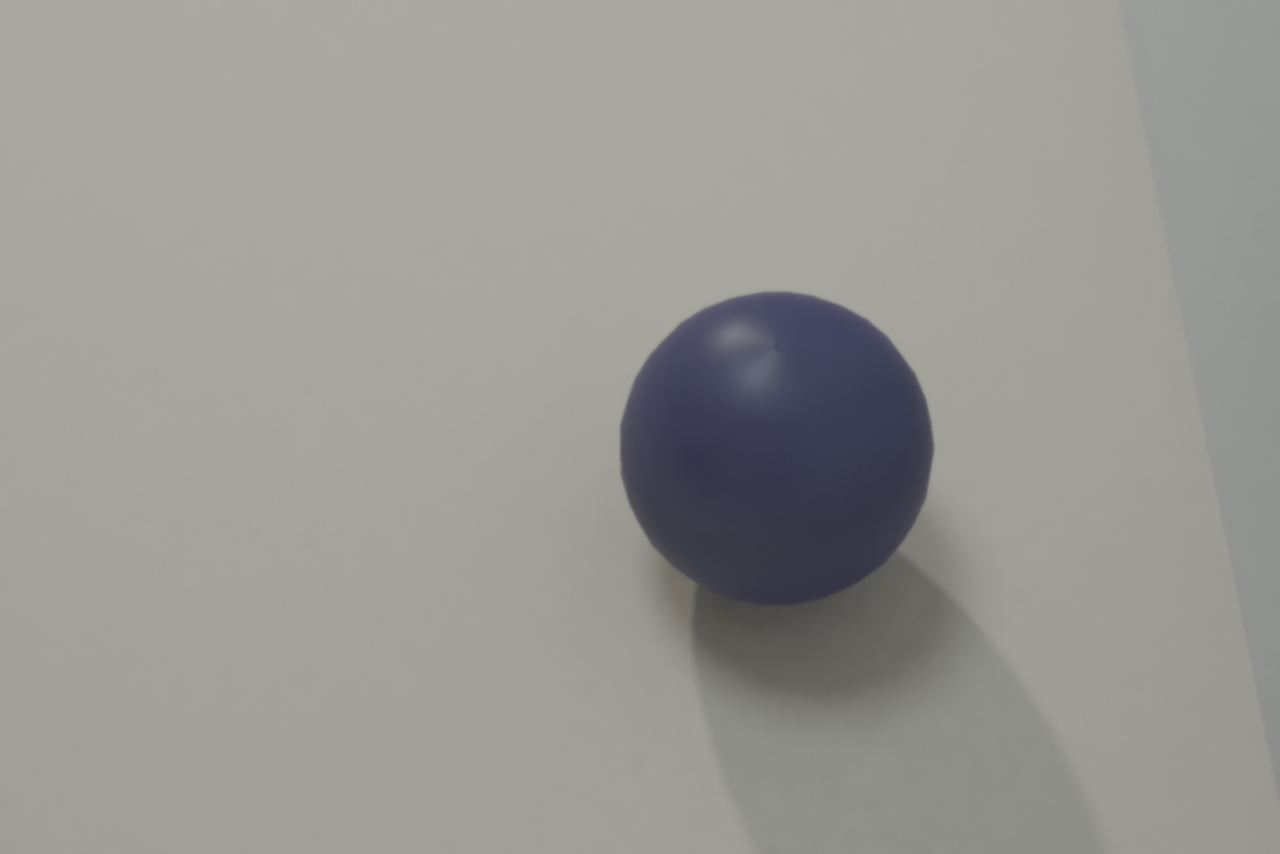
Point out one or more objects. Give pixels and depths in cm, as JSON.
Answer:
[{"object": "ball", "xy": [776, 448], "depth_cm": 29.2}]

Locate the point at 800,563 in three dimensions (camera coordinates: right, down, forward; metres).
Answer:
(0.023, 0.020, 0.299)

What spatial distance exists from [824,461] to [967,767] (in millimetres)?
53

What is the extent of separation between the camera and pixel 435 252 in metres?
0.374

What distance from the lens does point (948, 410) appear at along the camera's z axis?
0.350 metres

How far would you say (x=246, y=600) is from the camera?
12.94 inches

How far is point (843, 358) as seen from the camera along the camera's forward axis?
0.298 m

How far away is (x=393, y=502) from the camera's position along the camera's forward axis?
0.340m

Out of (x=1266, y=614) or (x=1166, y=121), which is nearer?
(x=1266, y=614)

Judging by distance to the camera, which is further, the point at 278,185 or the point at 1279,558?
the point at 278,185

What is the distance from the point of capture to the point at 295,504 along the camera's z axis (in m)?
0.340

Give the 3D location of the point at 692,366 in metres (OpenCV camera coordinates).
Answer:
(0.008, -0.009, 0.300)

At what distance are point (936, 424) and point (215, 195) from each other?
0.139m

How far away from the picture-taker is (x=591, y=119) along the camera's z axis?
0.395 metres

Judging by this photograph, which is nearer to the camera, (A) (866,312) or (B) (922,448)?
(B) (922,448)

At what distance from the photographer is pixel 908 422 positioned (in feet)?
0.988

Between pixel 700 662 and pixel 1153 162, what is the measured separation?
136 mm
